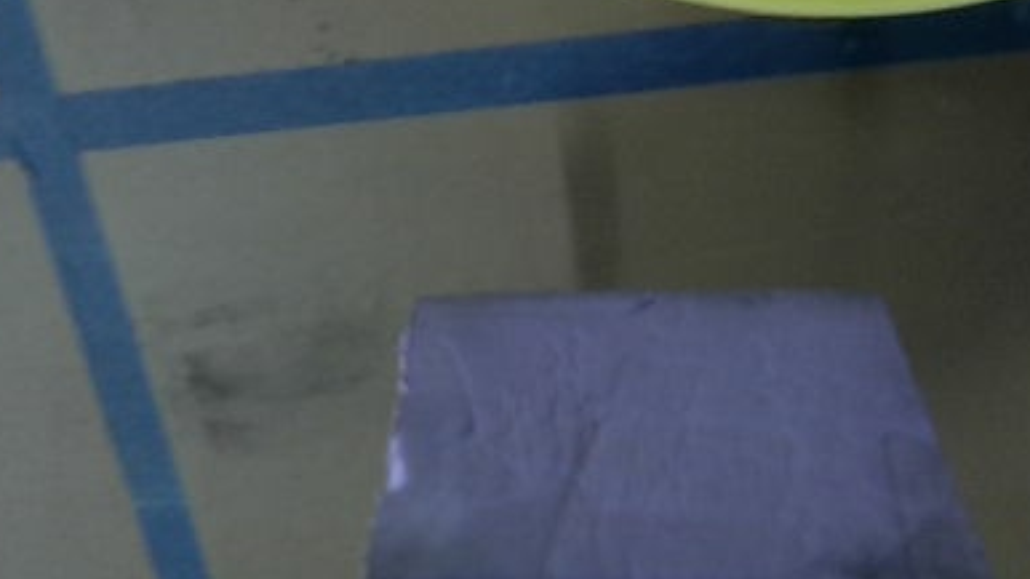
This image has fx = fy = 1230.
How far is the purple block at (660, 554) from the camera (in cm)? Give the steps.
Actual span ≈ 5.8 cm
Endpoints: (372, 554), (980, 554)
Span in pixels = 980 - 372 = 608 px
Distance = focal length · actual span / span in pixels = 1230 · 5.8 / 608 = 11.7 cm
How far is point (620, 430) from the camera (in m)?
0.130
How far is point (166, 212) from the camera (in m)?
0.207
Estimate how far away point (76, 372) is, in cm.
22.0
